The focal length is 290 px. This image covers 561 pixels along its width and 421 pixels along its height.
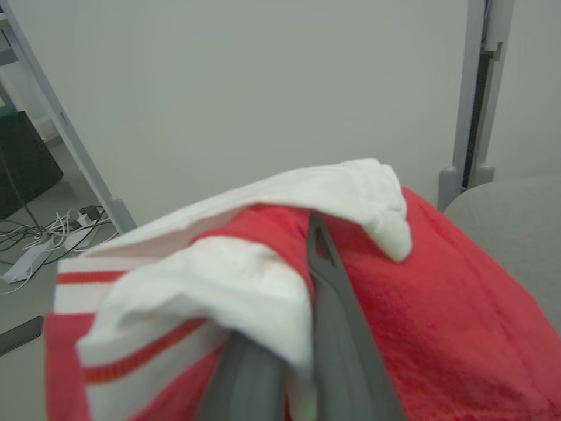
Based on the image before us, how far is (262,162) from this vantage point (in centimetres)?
74.8

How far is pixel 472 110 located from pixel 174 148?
2.382 feet

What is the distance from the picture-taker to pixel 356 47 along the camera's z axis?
0.553m

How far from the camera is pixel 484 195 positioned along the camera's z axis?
38.8 cm

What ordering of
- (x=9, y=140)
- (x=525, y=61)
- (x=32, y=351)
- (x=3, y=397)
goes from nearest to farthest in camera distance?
(x=525, y=61) → (x=3, y=397) → (x=32, y=351) → (x=9, y=140)

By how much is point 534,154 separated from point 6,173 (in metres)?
2.347

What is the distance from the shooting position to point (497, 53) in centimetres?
50.5

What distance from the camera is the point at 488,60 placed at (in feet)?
1.698

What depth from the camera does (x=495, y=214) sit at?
343 mm

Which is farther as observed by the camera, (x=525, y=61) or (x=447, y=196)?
(x=447, y=196)

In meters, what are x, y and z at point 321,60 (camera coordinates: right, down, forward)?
(0.085, -0.311, 0.581)

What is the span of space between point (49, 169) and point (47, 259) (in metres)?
1.064

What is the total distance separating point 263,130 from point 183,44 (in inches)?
9.65

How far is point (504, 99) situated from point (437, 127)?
5.42 inches

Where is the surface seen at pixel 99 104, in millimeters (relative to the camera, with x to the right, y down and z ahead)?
(-456, -268, 740)

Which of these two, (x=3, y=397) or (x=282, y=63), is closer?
(x=282, y=63)

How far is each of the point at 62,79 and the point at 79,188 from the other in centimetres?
126.9

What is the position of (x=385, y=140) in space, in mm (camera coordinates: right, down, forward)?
(247, -164, 650)

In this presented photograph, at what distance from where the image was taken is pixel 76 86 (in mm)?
724

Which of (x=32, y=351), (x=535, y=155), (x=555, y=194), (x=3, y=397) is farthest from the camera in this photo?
(x=32, y=351)

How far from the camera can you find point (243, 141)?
72.3 centimetres

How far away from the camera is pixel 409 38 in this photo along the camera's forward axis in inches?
20.66

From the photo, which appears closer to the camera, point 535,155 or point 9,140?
point 535,155
